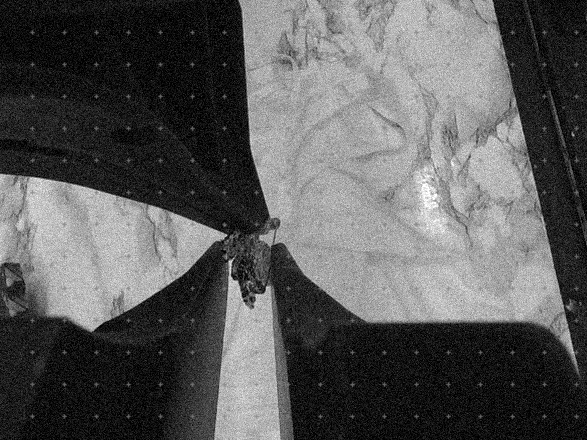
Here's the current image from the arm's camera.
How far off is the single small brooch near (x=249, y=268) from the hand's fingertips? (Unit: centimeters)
Estimated at 1.1 centimetres.
